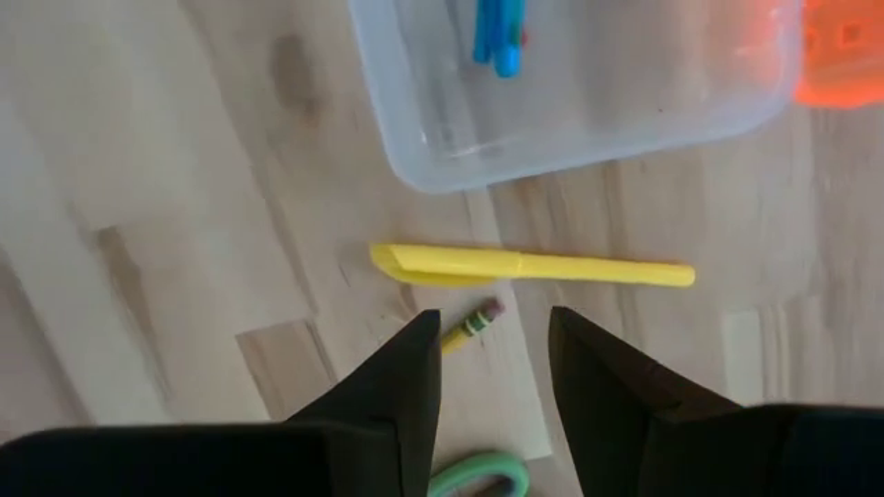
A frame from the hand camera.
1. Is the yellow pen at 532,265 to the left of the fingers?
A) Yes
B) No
B
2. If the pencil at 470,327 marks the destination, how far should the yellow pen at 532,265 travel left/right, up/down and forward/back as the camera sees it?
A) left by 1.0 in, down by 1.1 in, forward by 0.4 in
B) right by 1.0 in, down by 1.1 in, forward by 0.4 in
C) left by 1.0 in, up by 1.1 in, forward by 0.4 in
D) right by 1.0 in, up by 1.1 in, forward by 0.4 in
A
